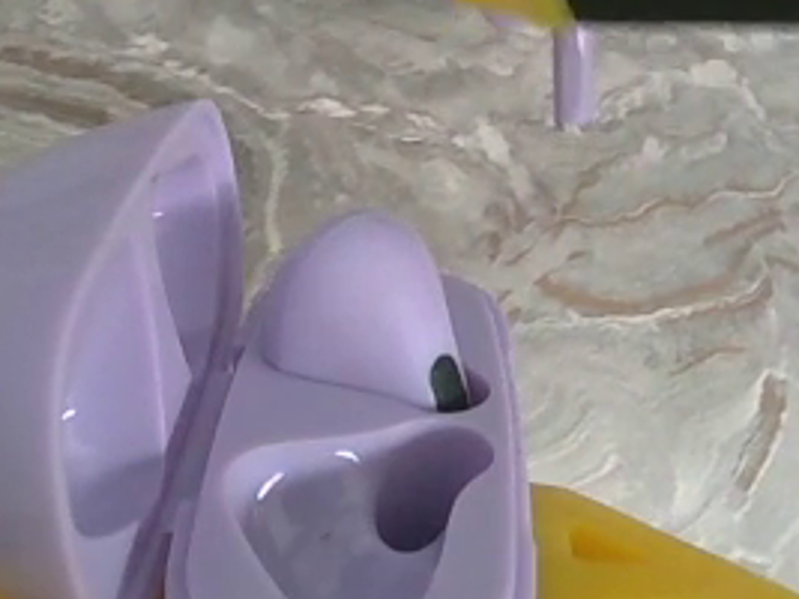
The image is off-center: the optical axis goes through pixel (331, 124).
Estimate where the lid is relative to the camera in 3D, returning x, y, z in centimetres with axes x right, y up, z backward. (-1.5, -1.1, -6.3)
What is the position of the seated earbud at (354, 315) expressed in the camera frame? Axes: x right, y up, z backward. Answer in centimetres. (0.1, -1.3, -7.7)
